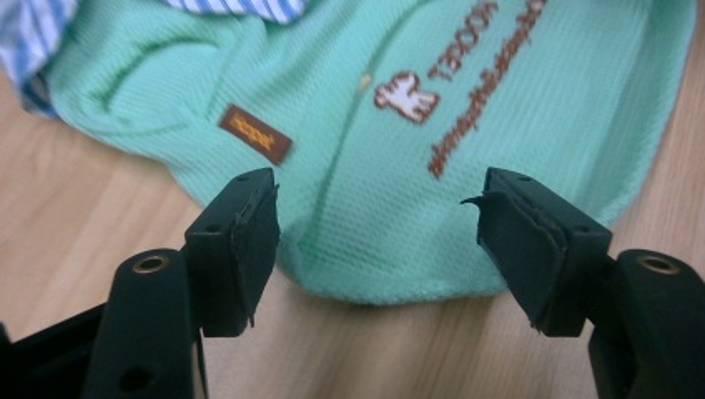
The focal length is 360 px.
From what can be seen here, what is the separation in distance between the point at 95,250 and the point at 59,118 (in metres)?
0.070

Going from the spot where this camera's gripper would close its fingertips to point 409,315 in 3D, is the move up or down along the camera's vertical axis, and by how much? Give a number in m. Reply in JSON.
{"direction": "down", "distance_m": 0.028}

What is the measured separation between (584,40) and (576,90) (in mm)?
23

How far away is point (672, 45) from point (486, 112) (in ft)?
0.225

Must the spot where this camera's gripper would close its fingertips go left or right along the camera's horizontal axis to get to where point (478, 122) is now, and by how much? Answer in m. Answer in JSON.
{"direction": "right", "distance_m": 0.033}

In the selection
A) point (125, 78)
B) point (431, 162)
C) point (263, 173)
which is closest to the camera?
point (263, 173)

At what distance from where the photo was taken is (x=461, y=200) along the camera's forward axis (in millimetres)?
112

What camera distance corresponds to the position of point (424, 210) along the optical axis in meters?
0.114

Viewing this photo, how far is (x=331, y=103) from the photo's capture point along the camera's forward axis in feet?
0.426

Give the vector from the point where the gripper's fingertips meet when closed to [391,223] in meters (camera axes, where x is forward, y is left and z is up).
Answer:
(0.001, -0.002, -0.001)

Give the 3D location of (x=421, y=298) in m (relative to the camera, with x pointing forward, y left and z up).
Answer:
(0.105, -0.021, -0.029)

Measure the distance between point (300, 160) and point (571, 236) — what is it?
0.085 meters

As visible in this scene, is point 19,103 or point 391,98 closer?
point 391,98

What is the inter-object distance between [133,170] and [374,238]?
0.322ft

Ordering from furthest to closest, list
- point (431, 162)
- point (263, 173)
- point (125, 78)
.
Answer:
point (125, 78)
point (431, 162)
point (263, 173)

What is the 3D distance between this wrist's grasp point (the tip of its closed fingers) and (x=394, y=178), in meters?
0.015

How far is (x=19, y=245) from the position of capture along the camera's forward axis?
130 mm

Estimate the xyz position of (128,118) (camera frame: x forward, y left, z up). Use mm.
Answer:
(140, 87, 31)

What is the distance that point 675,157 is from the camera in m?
0.119

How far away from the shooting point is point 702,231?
0.108m

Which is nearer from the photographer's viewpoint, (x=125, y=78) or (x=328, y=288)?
(x=328, y=288)

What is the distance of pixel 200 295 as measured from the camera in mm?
73

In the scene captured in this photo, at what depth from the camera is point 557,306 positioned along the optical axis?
68 millimetres

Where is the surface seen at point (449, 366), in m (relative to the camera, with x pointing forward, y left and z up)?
(0.100, -0.028, -0.047)

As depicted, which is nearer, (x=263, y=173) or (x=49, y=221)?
(x=263, y=173)

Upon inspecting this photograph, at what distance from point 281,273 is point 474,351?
6.1cm

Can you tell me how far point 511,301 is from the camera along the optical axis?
0.105m
